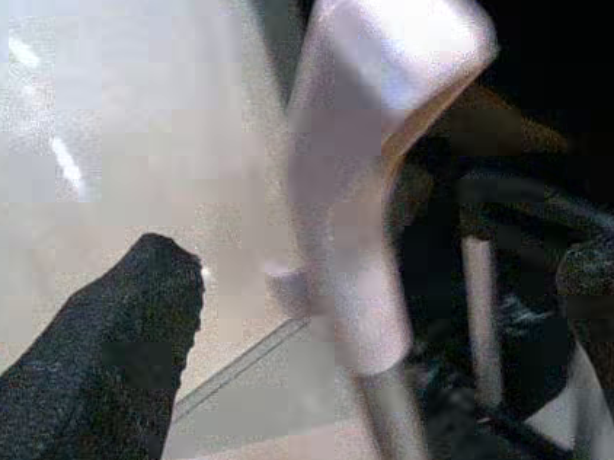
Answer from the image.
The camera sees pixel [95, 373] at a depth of seven centimetres.
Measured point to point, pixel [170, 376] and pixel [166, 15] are seventy-two centimetres apart.
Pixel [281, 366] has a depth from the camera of ninety-six centimetres.
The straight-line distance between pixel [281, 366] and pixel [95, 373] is ninety-two centimetres.
